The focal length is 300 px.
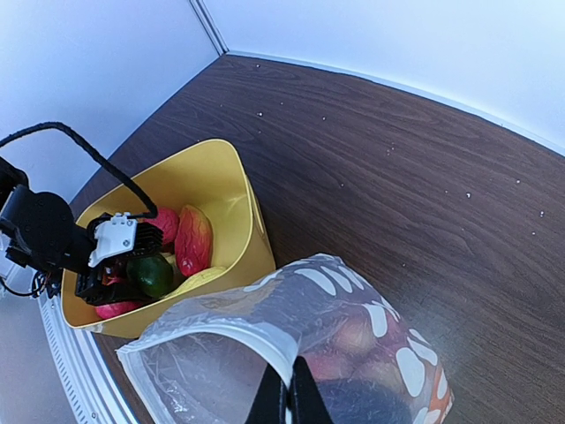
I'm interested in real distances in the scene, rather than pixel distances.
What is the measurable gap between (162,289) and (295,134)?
1.091 ft

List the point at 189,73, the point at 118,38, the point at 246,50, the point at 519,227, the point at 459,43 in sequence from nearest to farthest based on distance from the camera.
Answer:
the point at 519,227 < the point at 459,43 < the point at 118,38 < the point at 246,50 < the point at 189,73

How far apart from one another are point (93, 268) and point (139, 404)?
8.62 inches

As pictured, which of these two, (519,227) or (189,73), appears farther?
(189,73)

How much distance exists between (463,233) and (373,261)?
0.398 feet

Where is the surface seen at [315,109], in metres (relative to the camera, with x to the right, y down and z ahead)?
(0.054, -0.186, 0.534)

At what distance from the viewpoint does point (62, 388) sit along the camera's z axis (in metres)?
0.377

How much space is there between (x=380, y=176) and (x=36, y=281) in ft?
2.666

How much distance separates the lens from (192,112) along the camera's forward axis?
2.224 feet

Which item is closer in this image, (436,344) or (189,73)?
(436,344)

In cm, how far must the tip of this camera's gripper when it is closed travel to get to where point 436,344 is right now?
26.2

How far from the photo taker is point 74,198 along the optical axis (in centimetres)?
68.9

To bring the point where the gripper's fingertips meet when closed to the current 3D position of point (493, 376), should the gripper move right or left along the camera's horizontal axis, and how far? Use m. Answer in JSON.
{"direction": "right", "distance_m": 0.220}

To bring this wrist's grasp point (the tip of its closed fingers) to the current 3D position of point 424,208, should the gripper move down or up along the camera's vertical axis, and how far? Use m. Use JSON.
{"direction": "up", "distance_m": 0.056}

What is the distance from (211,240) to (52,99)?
613 mm

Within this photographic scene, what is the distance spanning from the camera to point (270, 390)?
2.76 inches

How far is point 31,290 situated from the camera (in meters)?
0.548

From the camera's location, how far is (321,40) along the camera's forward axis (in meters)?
0.570

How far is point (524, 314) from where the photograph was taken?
0.252 m

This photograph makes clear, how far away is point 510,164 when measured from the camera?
351 millimetres

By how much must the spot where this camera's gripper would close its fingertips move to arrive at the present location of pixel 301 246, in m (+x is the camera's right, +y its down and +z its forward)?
(0.018, -0.006, 0.303)

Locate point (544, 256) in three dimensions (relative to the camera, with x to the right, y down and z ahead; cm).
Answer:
(32.0, 5.8, 27.3)

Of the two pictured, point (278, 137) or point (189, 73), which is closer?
point (278, 137)

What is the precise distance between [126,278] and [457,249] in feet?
1.389

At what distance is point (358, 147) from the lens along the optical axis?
17.87 inches

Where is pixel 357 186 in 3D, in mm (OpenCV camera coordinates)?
(100, -33, 417)

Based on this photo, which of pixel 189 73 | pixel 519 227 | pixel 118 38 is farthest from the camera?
pixel 189 73
